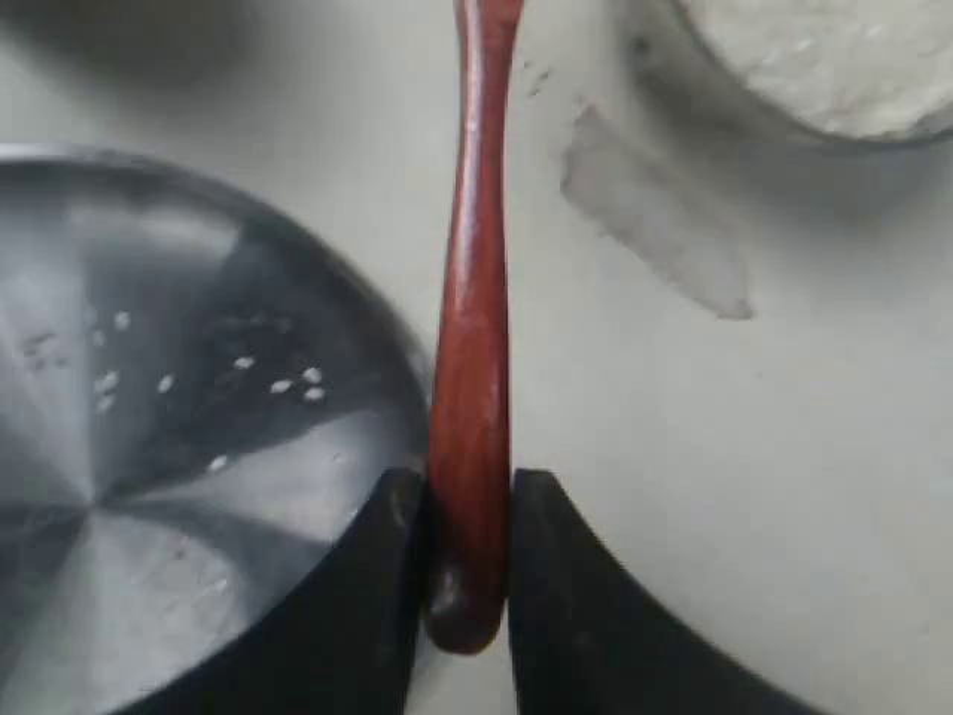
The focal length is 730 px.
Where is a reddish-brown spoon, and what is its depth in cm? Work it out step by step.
Location: (468, 469)
Edges: (442, 325), (507, 327)
Apparent size = sqrt((507 - 442)**2 + (327 - 325)**2) = 65 px
Actual size ~ 1.0 cm
Distance from the camera = focal length * actual size / apparent size = 730 * 1.0 / 65 = 11.2 cm
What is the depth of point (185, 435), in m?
0.21
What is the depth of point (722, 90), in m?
0.18
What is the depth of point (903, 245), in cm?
27.6
